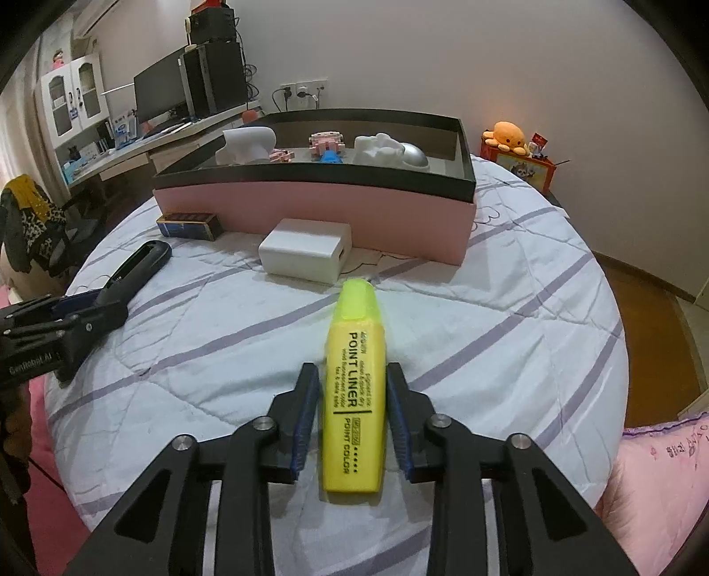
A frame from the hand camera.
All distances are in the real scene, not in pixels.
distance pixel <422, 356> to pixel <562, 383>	8.0 centimetres
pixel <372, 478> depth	8.3 centimetres
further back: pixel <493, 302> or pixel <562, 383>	Pixel <493, 302>
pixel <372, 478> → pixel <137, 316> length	18.1 centimetres
